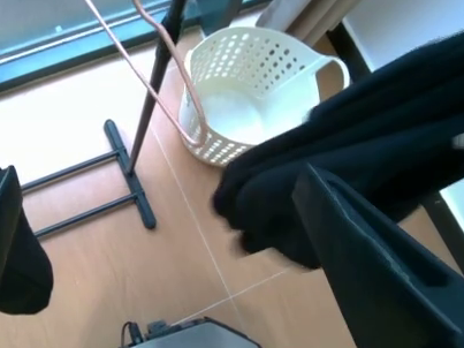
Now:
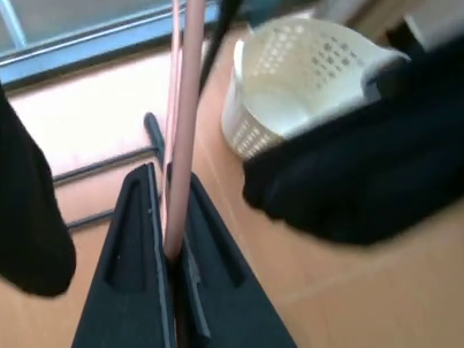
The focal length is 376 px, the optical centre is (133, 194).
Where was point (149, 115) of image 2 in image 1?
[109, 122]
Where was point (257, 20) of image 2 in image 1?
[208, 24]
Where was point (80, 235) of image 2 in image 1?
[48, 243]
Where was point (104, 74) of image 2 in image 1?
[62, 82]
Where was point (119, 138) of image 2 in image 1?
[80, 145]
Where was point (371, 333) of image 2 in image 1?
[325, 314]
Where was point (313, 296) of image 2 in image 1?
[272, 284]
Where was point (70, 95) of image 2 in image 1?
[29, 104]
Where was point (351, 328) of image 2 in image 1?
[307, 311]
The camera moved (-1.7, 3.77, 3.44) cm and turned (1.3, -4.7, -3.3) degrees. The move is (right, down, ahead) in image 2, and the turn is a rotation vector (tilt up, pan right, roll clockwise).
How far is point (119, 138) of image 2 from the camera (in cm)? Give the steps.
Same point in image 1: (80, 145)
Lens distortion: small
Corrected for the turn = (80, 145) rotated by (-1.3, 4.7, 3.3) degrees = (114, 152)
Disparity in y = 152 - 138 = 14 px
Pixels from centre = 152 - 194 = -42 px
Depth = (focal length · move down - pixels from centre · move ahead) / disparity = (376 · 3.77 - (-42) · 3.44) / 14 = (1417.52 - (-144.48)) / 14 = 1562 / 14 = 111.6 cm
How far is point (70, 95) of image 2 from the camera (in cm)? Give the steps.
Same point in image 1: (29, 104)
Lens distortion: small
Corrected for the turn = (29, 104) rotated by (-1.3, 4.7, 3.3) degrees = (67, 110)
Disparity in y = 110 - 95 = 15 px
Pixels from centre = 110 - 194 = -84 px
Depth = (focal length · move down - pixels from centre · move ahead) / disparity = (376 · 3.77 - (-84) · 3.44) / 15 = (1417.52 - (-288.96)) / 15 = 1706.48 / 15 = 113.8 cm
